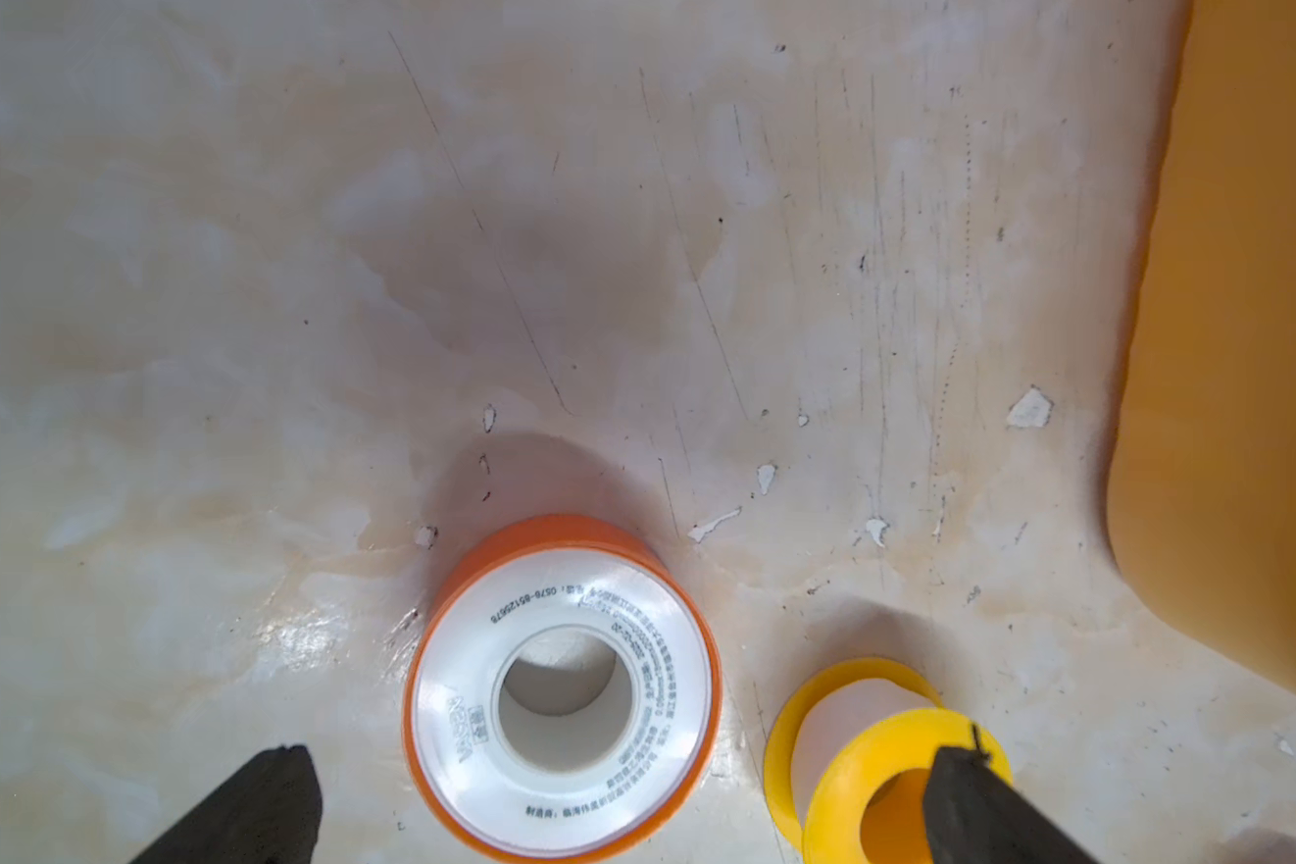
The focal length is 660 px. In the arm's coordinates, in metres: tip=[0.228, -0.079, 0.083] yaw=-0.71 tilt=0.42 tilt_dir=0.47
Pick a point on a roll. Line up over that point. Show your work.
Roll: pixel (561, 708)
Going straight down, the gripper lands at: (565, 649)
Error right in the image ≈ 0.001 m
Error up in the image ≈ -0.024 m
Image right, in the arm's axes = (cos(yaw), sin(yaw)) = (cos(-0.71), sin(-0.71)) = (0.758, -0.652)
Image up, in the arm's axes = (-sin(yaw), cos(yaw)) = (0.652, 0.758)
Move = error right × image right + error up × image up = 0.001 × (0.758, -0.652) + (-0.024) × (0.652, 0.758) = (-0.015, -0.019) m
Target = tip + move = (0.228, -0.079) + (-0.015, -0.019) = (0.213, -0.098) m
Length of the move = √((-0.015)² + (-0.019)²) = 0.024 m
Lined up before moving (within 0.02 m)? 0.024 ≥ 0.02, so no
